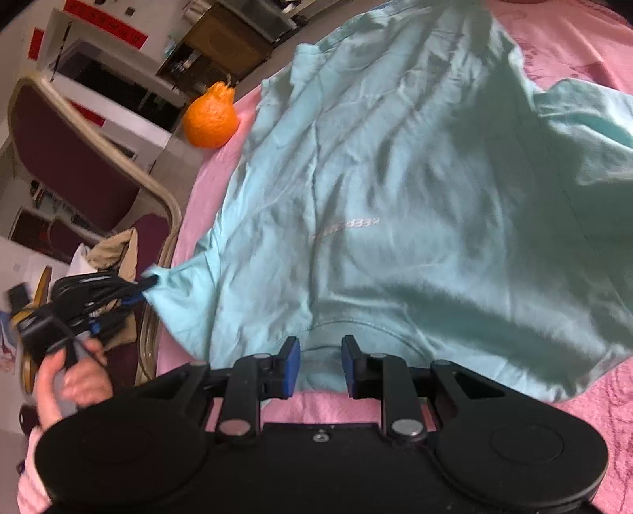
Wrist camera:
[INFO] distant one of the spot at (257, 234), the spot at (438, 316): The spot at (257, 234)
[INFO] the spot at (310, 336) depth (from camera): 8.0 in
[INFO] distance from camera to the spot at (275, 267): 9.8 in
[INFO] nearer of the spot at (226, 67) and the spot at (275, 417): The spot at (275, 417)
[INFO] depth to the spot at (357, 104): 9.9 in
